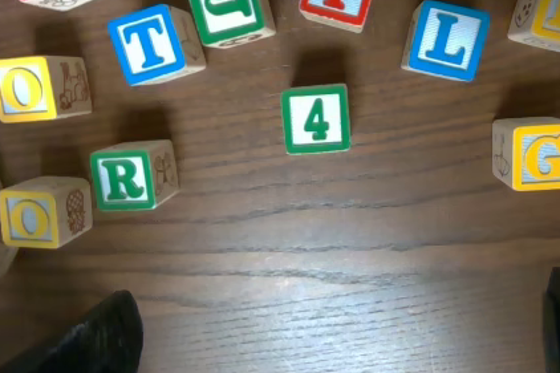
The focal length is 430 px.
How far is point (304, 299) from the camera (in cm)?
24.9
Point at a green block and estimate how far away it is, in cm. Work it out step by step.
Position in the image: (316, 118)
Endpoints: (313, 86), (318, 152)
Size in the image = √((318 - 313)² + (152 - 86)²) = 66 px
Real size ≈ 3.0 cm
Distance from the camera = focal length × real size / size in the image = 430 × 3.0 / 66 = 19.5 cm
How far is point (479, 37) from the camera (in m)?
0.186
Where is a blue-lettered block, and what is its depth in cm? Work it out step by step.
Position in the image: (446, 39)
Endpoints: (410, 32), (482, 50)
Size in the image = √((482 - 410)² + (50 - 32)²) = 74 px
Real size ≈ 3.2 cm
Distance from the camera = focal length × real size / size in the image = 430 × 3.2 / 74 = 18.6 cm
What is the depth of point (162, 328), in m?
0.257
